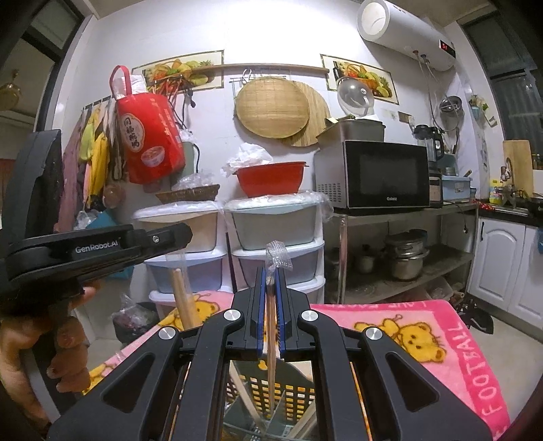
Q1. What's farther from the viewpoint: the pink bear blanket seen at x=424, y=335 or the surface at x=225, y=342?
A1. The pink bear blanket seen at x=424, y=335.

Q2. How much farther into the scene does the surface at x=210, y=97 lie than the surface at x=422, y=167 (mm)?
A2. ~255mm.

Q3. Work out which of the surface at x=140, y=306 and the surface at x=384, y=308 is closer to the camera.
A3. The surface at x=384, y=308.

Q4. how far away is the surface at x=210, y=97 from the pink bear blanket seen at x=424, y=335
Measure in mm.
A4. ~1261mm.

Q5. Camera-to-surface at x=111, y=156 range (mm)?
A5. ~837mm.

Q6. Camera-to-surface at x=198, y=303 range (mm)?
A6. ~579mm.

